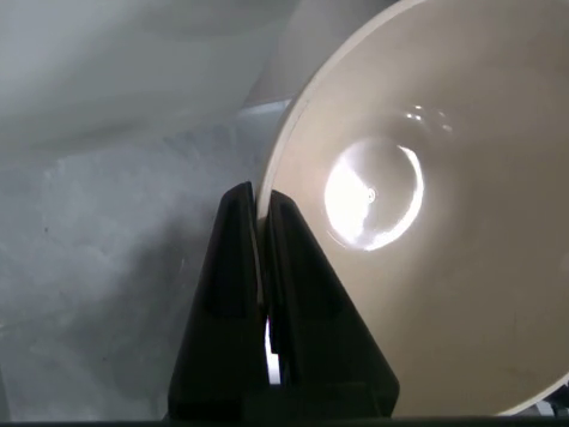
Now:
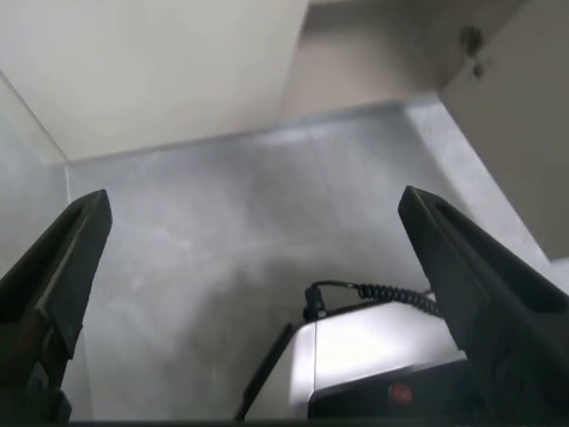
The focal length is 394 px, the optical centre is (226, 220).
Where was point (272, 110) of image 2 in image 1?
[236, 104]
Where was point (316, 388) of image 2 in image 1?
out of view
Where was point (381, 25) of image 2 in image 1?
out of view
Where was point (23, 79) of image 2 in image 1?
out of view
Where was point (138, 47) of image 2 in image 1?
out of view
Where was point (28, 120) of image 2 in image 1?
out of view
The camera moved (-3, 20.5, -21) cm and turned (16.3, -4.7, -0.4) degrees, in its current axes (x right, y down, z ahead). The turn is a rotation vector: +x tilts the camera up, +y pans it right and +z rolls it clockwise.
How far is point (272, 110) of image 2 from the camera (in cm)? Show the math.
In image 1: (236, 104)
Lens distortion: small
With the camera's turn undone = (236, 104) rotated by (-16.3, 4.7, 0.4) degrees = (268, 219)
Parallax in y = 219 − 110 = 109 px
Pixels from centre = 219 − 220 = -1 px
Depth = (focal length × move down − pixels from centre × move ahead) / parallax = (394 × 20.5 − (-1) × (-21)) / 109 = (8077 − 21) / 109 = 8056 / 109 = 73.9 cm
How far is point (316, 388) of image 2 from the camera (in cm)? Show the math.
In image 1: out of view, so can't triangulate
Depth ≈ 52.2 cm
